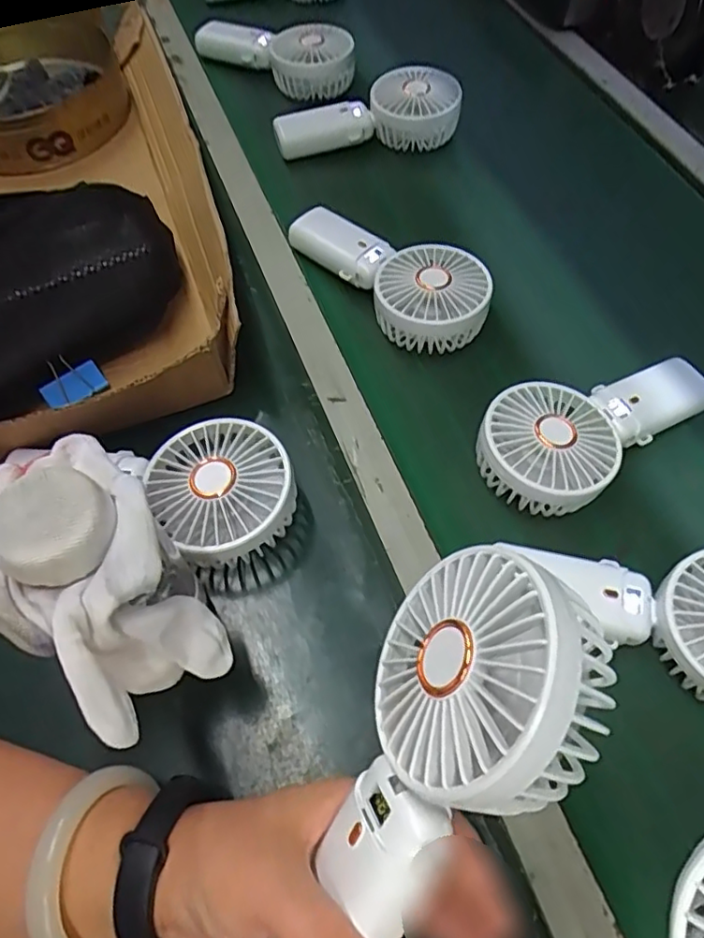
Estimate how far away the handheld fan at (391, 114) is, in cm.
61.4
